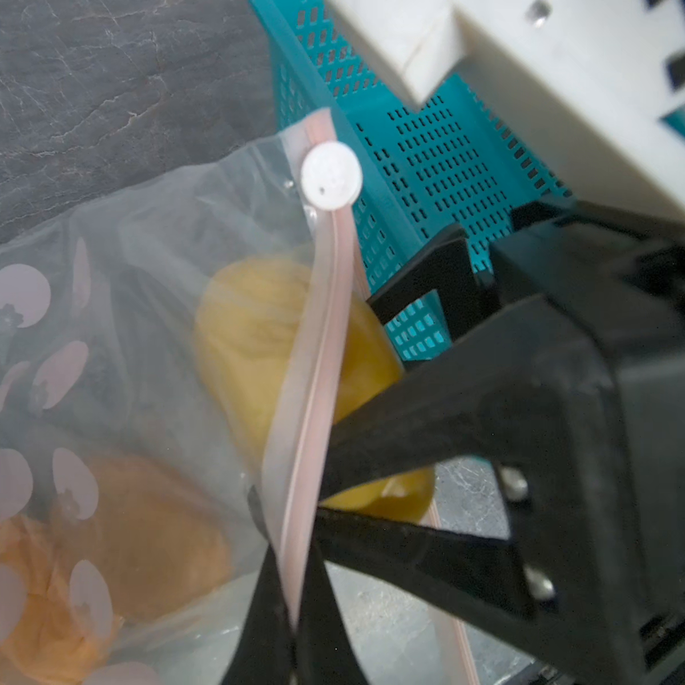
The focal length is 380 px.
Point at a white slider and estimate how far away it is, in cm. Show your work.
Location: (330, 177)
Opposite edges: (300, 187), (360, 165)
Apparent span = √((360 - 300)² + (187 - 165)²) = 64 px
Actual span ≈ 1.6 cm
Distance from the camera = focal length × actual span / apparent span = 380 × 1.6 / 64 = 9.5 cm
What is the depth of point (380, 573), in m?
0.094
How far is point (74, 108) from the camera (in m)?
0.281
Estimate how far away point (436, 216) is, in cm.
32.7
